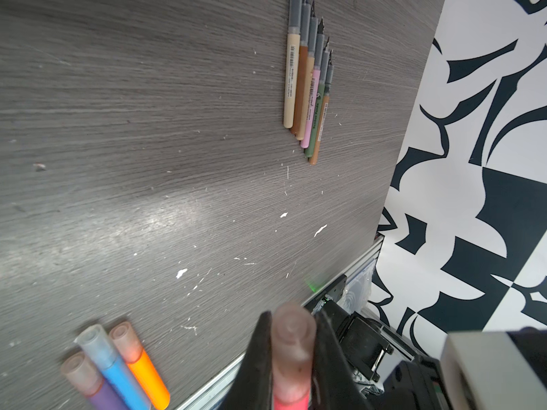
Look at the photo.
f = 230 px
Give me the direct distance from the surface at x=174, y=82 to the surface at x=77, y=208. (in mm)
The straight-line distance between the surface at x=174, y=82 and the surface at x=77, y=208 is 101mm.
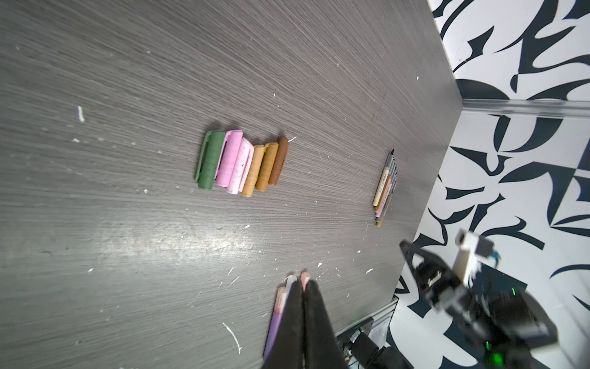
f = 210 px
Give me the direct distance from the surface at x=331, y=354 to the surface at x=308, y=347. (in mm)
The straight-line distance between the surface at x=331, y=354 and the surface at x=308, y=347 is 7mm.
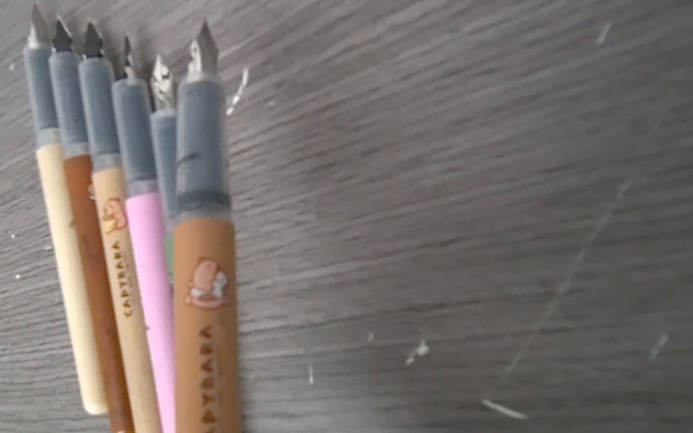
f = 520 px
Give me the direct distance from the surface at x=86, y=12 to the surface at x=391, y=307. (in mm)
The straight-line distance between the surface at x=86, y=12 and the surface at x=391, y=307 is 132mm.
